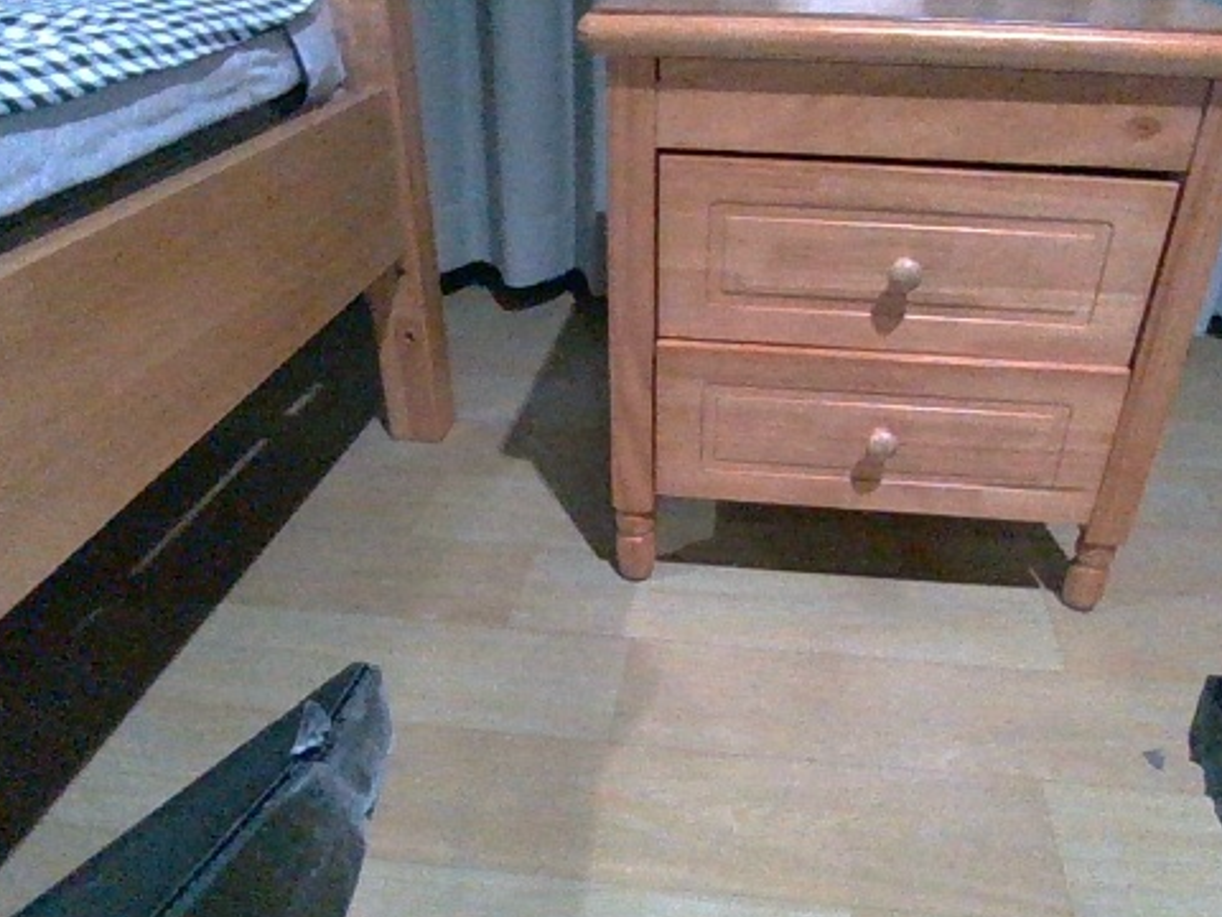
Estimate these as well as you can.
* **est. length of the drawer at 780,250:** 35 cm.
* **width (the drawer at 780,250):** 13 cm.
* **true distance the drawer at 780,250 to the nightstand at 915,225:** 10 cm.
